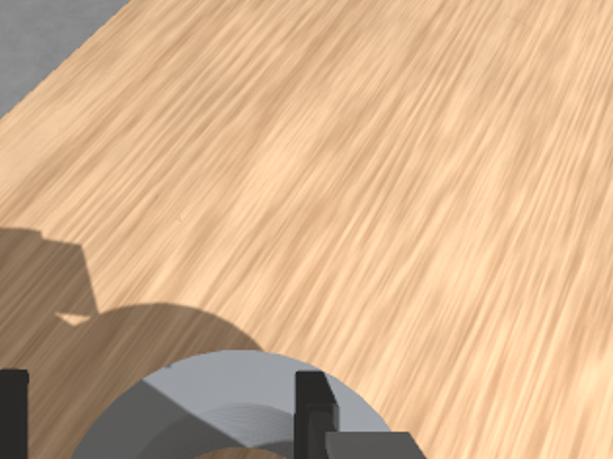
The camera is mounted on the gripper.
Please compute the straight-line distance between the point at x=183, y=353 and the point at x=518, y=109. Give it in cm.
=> 21.7
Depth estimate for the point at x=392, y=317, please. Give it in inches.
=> 11.8
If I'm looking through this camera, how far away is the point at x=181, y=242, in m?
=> 0.312
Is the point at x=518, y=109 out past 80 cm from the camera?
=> No
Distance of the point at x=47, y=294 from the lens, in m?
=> 0.292
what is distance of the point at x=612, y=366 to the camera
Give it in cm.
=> 29.4
